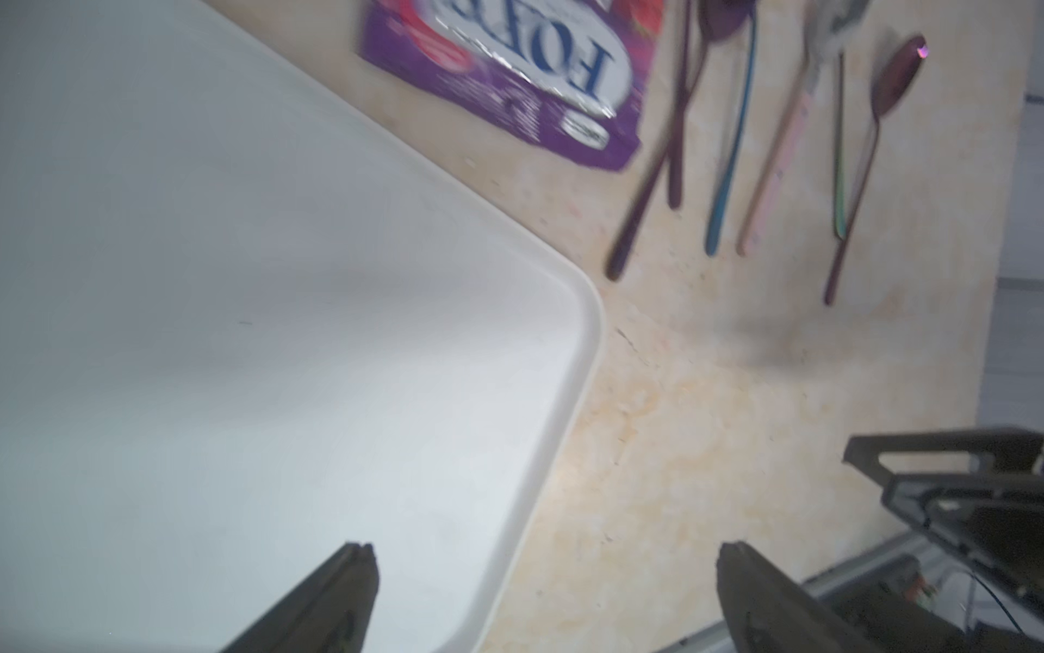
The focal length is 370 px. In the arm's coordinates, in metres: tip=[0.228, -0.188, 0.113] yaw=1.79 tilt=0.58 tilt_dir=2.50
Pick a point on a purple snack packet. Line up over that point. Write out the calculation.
Purple snack packet: at (545, 66)
Where the gripper would land: (444, 429)
Error right in the picture ≈ 0.040 m
Error up in the picture ≈ 0.151 m
Picture right, in the arm's axes = (cos(yaw), sin(yaw)) = (cos(1.79), sin(1.79)) = (-0.217, 0.976)
Picture up, in the arm's axes = (-sin(yaw), cos(yaw)) = (-0.976, -0.217)
Move = error right · picture right + error up · picture up = 0.040 · (-0.217, 0.976) + 0.151 · (-0.976, -0.217) = (-0.156, 0.006) m
Goal = tip + move = (0.228, -0.188) + (-0.156, 0.006) = (0.072, -0.182) m
Distance to move = √((-0.156)² + 0.006²) = 0.156 m
Lined up before moving (within 0.02 m)? 0.156 ≥ 0.02, so no
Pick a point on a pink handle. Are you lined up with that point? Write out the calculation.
Pink handle: at (795, 121)
Where the gripper would land: (444, 429)
Error right in the picture ≈ 0.251 m
Error up in the picture ≈ 0.177 m
Picture right, in the arm's axes = (cos(yaw), sin(yaw)) = (cos(1.79), sin(1.79)) = (-0.217, 0.976)
Picture up, in the arm's axes = (-sin(yaw), cos(yaw)) = (-0.976, -0.217)
Move = error right · picture right + error up · picture up = 0.251 · (-0.217, 0.976) + 0.177 · (-0.976, -0.217) = (-0.227, 0.207) m
Goal = tip + move = (0.228, -0.188) + (-0.227, 0.207) = (0.001, 0.019) m
Distance to move = √((-0.227)² + 0.207²) = 0.307 m
Lined up (within 0.02 m)? 0.307 ≥ 0.02, so no
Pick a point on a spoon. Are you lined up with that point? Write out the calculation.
Spoon: at (893, 82)
Where the gripper would land: (444, 429)
Error right in the picture ≈ 0.359 m
Error up in the picture ≈ 0.220 m
Picture right, in the arm's axes = (cos(yaw), sin(yaw)) = (cos(1.79), sin(1.79)) = (-0.217, 0.976)
Picture up, in the arm's axes = (-sin(yaw), cos(yaw)) = (-0.976, -0.217)
Move = error right · picture right + error up · picture up = 0.359 · (-0.217, 0.976) + 0.220 · (-0.976, -0.217) = (-0.293, 0.303) m
Goal = tip + move = (0.228, -0.188) + (-0.293, 0.303) = (-0.065, 0.115) m
Distance to move = √((-0.293)² + 0.303²) = 0.421 m
Lined up (within 0.02 m)? 0.421 ≥ 0.02, so no
